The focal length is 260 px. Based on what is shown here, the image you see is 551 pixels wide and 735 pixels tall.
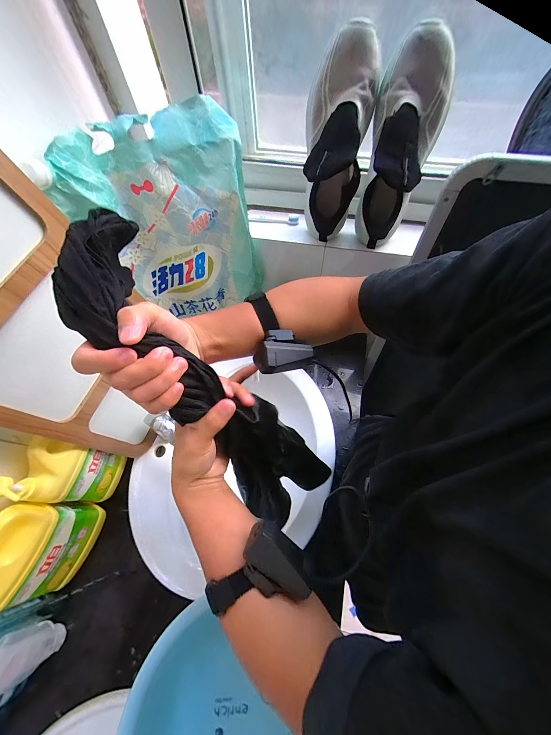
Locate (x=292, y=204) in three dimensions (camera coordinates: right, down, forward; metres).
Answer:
(0.040, -0.370, 0.596)

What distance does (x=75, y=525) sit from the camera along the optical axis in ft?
1.596

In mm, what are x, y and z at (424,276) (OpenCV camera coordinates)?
(156, -95, 275)

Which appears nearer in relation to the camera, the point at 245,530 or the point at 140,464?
the point at 245,530

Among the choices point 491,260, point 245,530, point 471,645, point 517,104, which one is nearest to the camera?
point 471,645

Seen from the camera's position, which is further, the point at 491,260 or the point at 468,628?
the point at 491,260

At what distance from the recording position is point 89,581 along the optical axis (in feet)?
1.767

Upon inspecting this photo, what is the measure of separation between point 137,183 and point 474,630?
70.3cm

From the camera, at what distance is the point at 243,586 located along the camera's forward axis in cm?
24.5

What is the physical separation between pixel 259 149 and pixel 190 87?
0.158 meters

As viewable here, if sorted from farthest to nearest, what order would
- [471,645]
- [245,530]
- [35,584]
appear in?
1. [35,584]
2. [245,530]
3. [471,645]

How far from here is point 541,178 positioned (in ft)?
1.179

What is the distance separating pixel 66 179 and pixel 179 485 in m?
0.484

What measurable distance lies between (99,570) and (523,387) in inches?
30.48

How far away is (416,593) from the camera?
0.809 ft

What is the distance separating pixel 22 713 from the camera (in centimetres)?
45.2

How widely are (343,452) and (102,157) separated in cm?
73.9

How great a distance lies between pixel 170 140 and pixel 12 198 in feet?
0.835

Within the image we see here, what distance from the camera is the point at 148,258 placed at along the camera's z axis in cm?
56.6

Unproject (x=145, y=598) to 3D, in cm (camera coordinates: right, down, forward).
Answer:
(-26.0, 46.1, 52.5)

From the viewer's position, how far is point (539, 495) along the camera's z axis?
173mm

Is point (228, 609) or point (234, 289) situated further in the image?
point (234, 289)

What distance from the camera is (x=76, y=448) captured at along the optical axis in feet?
1.548
